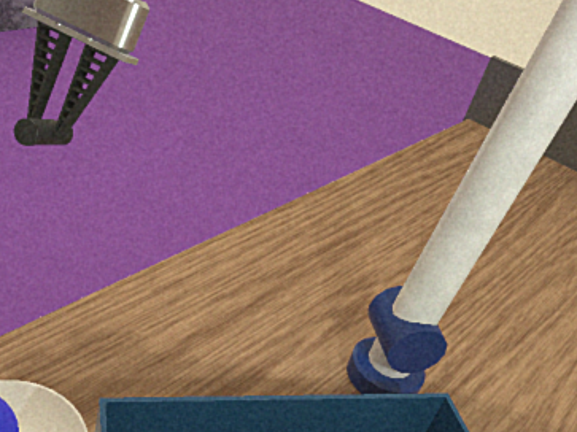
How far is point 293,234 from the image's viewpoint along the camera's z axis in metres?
1.161

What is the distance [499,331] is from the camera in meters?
1.083

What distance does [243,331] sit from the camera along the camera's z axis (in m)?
0.933

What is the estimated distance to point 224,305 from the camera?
3.170ft

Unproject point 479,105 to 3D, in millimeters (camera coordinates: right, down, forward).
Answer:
(477, -278, 1770)

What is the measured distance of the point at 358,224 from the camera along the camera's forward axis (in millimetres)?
1239

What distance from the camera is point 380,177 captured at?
1413mm

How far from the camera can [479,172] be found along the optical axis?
2.426 ft

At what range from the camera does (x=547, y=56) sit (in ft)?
2.200

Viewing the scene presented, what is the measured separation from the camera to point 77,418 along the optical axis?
0.703m

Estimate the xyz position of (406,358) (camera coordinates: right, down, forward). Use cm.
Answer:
(14.3, 17.5, 84.5)
